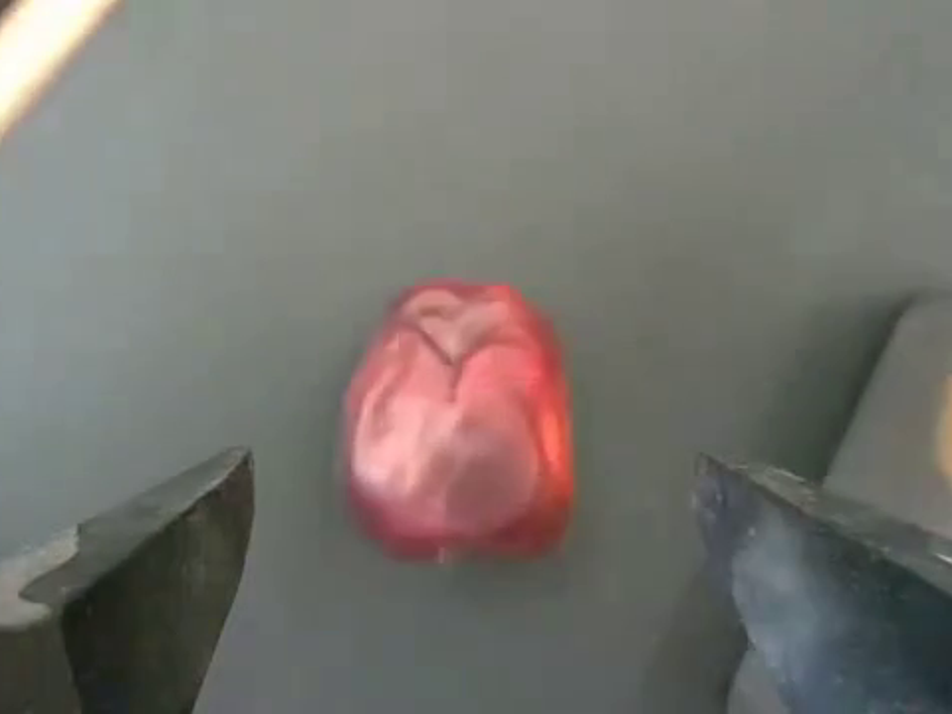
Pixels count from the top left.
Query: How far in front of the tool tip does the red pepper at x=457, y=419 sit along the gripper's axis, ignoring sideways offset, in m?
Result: Still 0.036 m.
